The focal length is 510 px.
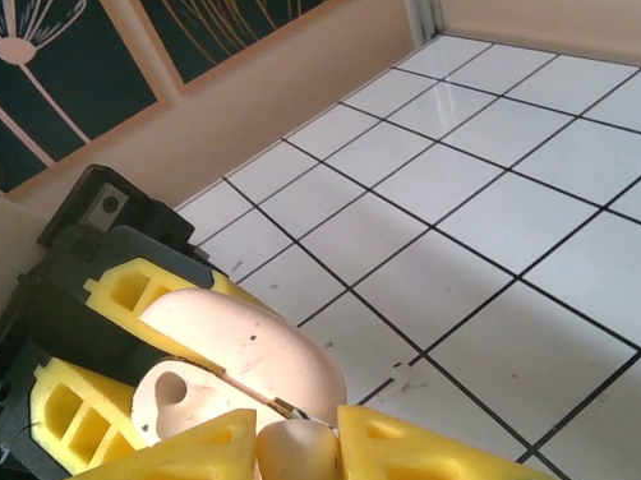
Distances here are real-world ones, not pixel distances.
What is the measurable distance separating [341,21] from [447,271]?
1.610 feet

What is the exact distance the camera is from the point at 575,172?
477 mm

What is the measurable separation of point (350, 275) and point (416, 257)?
63mm

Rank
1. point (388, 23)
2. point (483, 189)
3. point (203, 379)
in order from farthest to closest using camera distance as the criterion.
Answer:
point (388, 23), point (483, 189), point (203, 379)

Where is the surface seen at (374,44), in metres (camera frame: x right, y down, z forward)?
(0.085, -0.311, 0.813)

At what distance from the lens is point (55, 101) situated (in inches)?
23.87

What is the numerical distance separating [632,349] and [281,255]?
12.33 inches

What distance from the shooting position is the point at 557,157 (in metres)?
0.500

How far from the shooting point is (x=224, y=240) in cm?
58.0

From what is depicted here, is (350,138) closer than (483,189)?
No

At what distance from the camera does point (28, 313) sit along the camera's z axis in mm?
144

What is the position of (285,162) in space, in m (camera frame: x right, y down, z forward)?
(-0.047, -0.101, 0.663)

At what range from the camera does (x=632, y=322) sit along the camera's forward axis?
35.5cm

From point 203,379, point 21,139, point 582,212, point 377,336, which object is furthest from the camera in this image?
point 21,139

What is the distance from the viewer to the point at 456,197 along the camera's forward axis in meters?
0.506

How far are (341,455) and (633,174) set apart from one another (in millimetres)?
467

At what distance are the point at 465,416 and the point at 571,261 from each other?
156mm

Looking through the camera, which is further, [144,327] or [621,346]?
[621,346]

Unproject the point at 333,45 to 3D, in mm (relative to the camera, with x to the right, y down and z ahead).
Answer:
(20, -297, 776)

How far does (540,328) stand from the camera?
0.373m

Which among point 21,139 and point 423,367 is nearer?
point 423,367

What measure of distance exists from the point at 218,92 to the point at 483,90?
35.3 centimetres

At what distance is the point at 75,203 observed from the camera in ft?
0.542
